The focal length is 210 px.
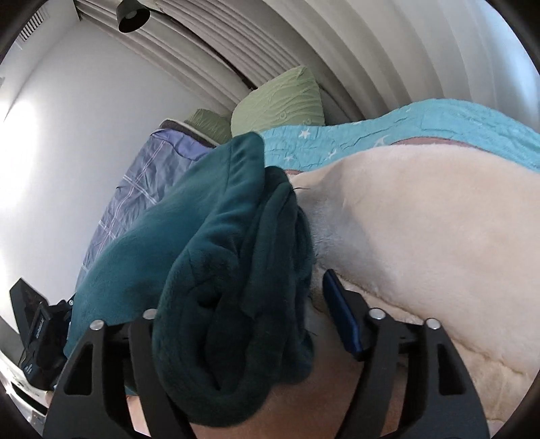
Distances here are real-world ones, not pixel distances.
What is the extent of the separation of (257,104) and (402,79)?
1.627 feet

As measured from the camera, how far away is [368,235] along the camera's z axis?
0.122 meters

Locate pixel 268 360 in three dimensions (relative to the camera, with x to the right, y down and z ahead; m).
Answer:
(0.000, 0.061, 0.076)

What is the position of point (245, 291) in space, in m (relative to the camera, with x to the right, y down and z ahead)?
(-0.010, 0.031, 0.086)

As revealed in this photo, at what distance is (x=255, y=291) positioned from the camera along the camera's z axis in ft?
0.285

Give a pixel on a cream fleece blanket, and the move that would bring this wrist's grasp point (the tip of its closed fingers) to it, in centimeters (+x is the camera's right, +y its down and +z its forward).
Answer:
[422,218], offset (8.9, -3.7, -3.2)

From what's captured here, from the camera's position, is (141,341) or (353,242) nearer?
(141,341)

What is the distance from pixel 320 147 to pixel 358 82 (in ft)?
1.290

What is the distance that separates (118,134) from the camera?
964mm

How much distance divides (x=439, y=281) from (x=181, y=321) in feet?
0.396

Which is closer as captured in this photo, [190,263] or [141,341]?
[141,341]

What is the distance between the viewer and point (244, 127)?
768 millimetres

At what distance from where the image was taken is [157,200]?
0.895 metres

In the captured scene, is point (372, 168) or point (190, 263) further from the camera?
point (372, 168)

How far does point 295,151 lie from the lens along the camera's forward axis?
45.0cm

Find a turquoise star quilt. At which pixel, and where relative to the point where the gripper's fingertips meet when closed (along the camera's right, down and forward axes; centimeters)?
(370, 132), offset (16.9, -18.3, 16.6)

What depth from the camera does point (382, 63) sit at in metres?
0.422

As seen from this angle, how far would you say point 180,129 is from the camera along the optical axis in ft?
3.093

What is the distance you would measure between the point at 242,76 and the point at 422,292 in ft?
3.255
